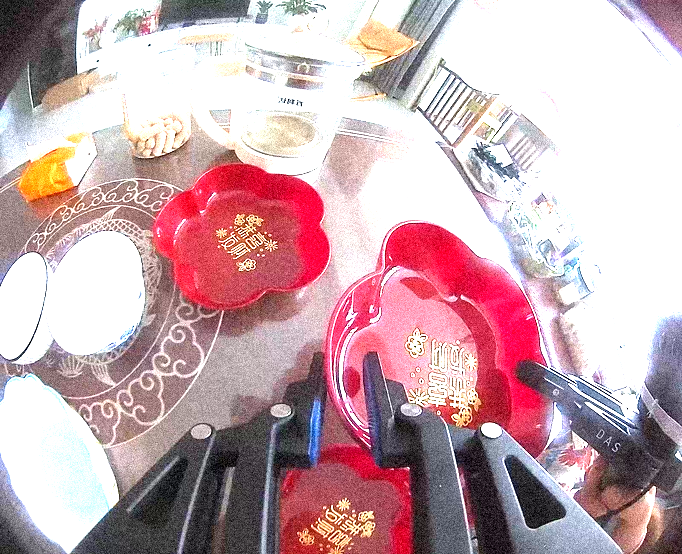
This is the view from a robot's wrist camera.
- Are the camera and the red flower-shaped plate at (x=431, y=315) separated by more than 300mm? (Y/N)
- N
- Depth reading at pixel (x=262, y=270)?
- approximately 255mm
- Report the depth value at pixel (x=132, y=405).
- approximately 160mm
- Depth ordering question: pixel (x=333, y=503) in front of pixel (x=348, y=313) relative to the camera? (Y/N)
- N
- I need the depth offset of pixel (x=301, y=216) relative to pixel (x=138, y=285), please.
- approximately 129mm
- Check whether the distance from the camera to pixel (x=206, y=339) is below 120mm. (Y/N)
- N
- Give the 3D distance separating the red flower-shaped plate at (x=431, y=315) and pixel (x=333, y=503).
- approximately 184mm
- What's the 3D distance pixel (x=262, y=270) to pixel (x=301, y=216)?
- approximately 79mm
